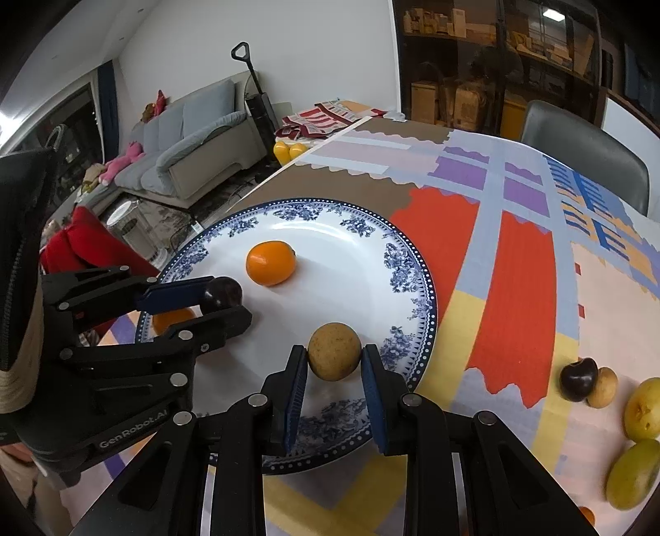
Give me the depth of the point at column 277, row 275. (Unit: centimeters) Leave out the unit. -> 16.6
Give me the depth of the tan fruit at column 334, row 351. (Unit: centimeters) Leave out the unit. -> 10.8
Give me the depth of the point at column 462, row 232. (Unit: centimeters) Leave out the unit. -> 19.5
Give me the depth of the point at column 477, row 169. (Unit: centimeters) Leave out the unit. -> 26.5
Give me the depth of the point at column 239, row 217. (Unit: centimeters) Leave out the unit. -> 22.5
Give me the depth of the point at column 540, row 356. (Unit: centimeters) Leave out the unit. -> 11.9
